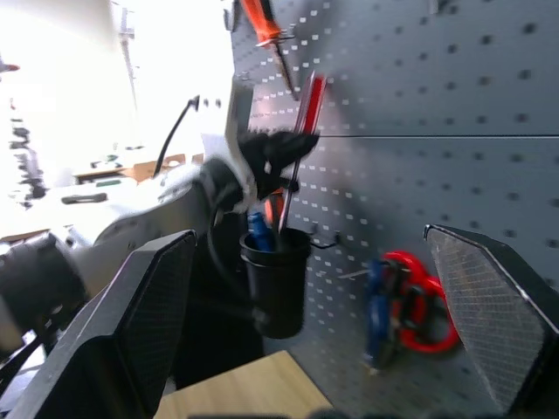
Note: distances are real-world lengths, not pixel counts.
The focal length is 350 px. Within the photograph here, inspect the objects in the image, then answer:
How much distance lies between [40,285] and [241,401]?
41.3 cm

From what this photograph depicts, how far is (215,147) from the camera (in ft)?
0.921

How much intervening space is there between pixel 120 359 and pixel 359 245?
31.9 cm

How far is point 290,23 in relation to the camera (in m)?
0.397

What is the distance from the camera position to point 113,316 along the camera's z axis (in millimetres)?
64

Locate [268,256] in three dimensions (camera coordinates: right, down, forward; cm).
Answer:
(-0.8, 5.0, 37.1)

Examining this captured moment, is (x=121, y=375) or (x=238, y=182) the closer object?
(x=121, y=375)

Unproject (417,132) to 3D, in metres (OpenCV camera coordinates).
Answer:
(0.108, -0.059, 0.262)

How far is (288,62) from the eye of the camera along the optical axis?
421 mm

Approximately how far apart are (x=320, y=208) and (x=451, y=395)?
0.736 feet

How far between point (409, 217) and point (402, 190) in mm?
23

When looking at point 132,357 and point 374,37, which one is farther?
point 374,37

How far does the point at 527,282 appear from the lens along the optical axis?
69 millimetres

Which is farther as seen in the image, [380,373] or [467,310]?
[380,373]

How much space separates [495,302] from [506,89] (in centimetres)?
17.6

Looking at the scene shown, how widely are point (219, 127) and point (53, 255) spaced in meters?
0.145

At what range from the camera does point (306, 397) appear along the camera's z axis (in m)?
0.518

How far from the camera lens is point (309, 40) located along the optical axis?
14.62 inches

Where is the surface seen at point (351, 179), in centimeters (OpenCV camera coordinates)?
(7.6, -3.1, 34.8)

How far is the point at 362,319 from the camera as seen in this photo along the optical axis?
1.251 ft

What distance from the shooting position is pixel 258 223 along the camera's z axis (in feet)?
1.321

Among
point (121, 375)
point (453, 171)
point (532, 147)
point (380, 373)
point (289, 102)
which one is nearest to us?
point (121, 375)

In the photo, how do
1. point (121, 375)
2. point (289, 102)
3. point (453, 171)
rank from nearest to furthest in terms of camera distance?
1. point (121, 375)
2. point (453, 171)
3. point (289, 102)
